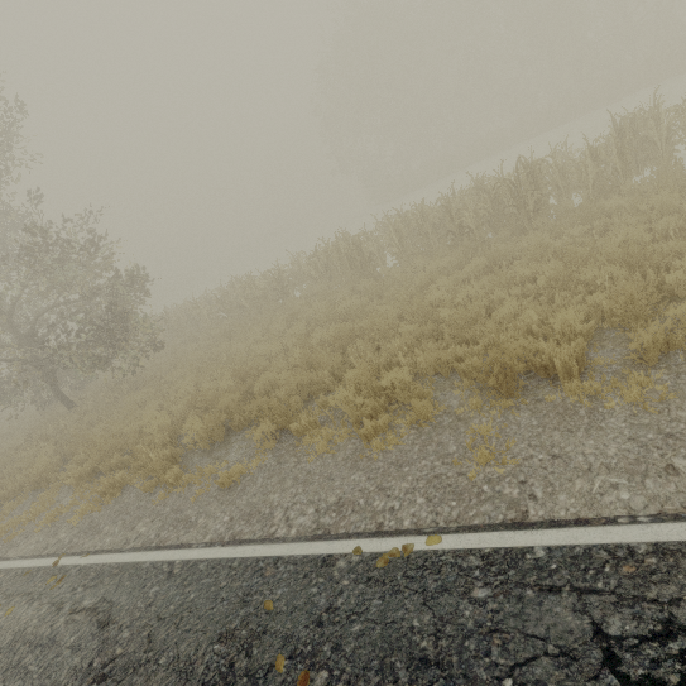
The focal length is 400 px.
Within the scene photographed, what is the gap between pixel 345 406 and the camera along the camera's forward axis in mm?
6397

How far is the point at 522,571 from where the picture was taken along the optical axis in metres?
2.98

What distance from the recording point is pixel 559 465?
12.8 ft

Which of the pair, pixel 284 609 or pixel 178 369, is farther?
pixel 178 369

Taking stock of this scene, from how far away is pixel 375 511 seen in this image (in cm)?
450

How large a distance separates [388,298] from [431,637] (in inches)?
358

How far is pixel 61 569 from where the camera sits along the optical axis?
6410 mm

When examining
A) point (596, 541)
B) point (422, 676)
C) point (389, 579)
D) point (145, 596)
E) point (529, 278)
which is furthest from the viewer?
point (529, 278)

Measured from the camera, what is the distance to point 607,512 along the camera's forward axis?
126 inches

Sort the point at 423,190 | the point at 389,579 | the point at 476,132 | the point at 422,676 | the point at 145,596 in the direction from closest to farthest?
the point at 422,676 → the point at 389,579 → the point at 145,596 → the point at 423,190 → the point at 476,132

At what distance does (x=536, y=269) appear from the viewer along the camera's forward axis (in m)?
8.11

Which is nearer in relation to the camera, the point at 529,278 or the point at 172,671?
the point at 172,671

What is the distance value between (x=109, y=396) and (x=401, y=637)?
50.8ft

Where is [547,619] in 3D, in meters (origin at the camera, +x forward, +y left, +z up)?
(2.60, -1.41, -1.90)

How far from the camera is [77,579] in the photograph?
5.90 metres

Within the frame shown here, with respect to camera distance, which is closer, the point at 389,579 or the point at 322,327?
the point at 389,579

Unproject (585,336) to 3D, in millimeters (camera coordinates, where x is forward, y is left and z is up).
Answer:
(5461, -3374, 77)

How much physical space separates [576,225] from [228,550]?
31.9 feet

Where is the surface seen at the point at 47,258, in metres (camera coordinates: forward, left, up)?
(14.41, 9.97, 2.81)

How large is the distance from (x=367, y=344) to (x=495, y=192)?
6.42 meters
